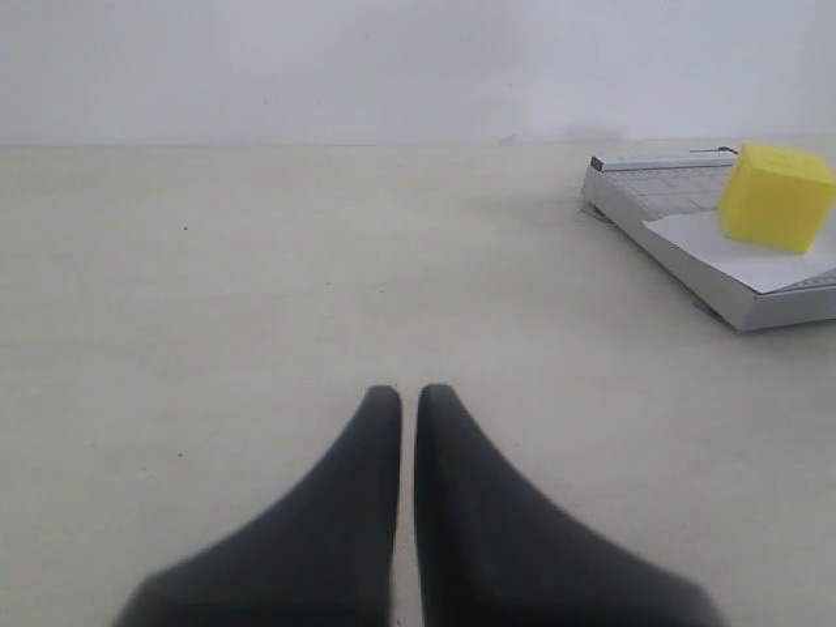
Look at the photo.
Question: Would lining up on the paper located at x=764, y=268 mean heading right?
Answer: Yes

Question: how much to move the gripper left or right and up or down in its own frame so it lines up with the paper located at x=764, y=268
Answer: Shift 27.0 centimeters to the right and 8.4 centimeters down.

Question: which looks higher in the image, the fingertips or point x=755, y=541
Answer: In the image, the fingertips appear higher than point x=755, y=541.

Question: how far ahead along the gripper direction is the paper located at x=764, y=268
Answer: It's 34.0 centimeters.

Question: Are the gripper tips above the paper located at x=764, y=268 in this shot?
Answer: No.

